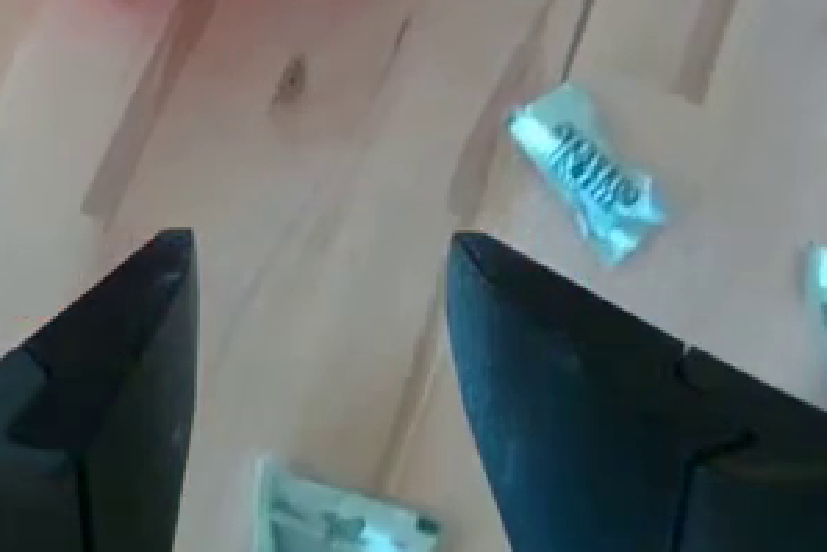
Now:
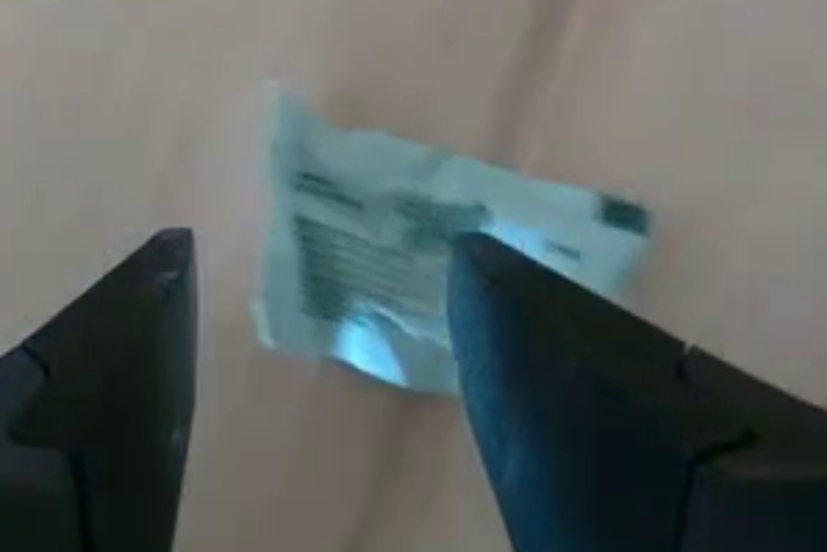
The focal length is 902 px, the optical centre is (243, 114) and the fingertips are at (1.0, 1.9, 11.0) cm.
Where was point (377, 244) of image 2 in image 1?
[312, 537]
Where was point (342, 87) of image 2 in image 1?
[297, 456]
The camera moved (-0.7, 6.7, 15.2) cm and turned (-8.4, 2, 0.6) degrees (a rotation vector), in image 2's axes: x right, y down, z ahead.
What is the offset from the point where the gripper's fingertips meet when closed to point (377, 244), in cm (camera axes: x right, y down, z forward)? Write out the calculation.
Match in image 1: (312, 537)
Lens distortion: small
Corrected for the turn = (312, 537) rotated by (8.4, -2, -0.6) degrees = (281, 384)
Shift in y = 384 − 244 = 140 px
Pixels from centre = 384 − 114 = 270 px
Depth = (focal length × move down − pixels from centre × move ahead) / shift = (902 × 6.7 − 270 × 15.2) / 140 = (6043.4 − 4104) / 140 = 1939.4 / 140 = 13.9 cm
Right of the camera = (x − centre x) × depth / focal length = (377 − 243) × 13.9 / 902 = 2.1 cm
Down from the camera = (y − centre y) × depth / focal length = (244 − 114) × 13.9 / 902 = 2.0 cm
Offset = (right, down, depth) − fingertips = (2.1, 2.0, 13.9) − (1.0, 1.9, 11.0) = (1.1, 0.1, 2.9) cm
If I closed now, would that point be between the fingertips? no
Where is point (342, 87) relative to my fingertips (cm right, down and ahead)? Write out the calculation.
Match in image 1: (297, 456)
Lens distortion: small
Corrected for the turn = (297, 456) rotated by (8.4, -2, -0.6) degrees = (267, 311)
Shift in y = 311 − 87 = 224 px
Pixels from centre = 311 − 114 = 197 px
Depth = (focal length × move down − pixels from centre × move ahead) / shift = (902 × 6.7 − 197 × 15.2) / 224 = (6043.4 − 2994.4) / 224 = 3049 / 224 = 13.6 cm
Right of the camera = (x − centre x) × depth / focal length = (342 − 243) × 13.6 / 902 = 1.5 cm
Down from the camera = (y − centre y) × depth / focal length = (87 − 114) × 13.6 / 902 = -0.4 cm
Offset = (right, down, depth) − fingertips = (1.5, -0.4, 13.6) − (1.0, 1.9, 11.0) = (0.5, -2.3, 2.6) cm
If I closed now, would that point be between the fingertips? no
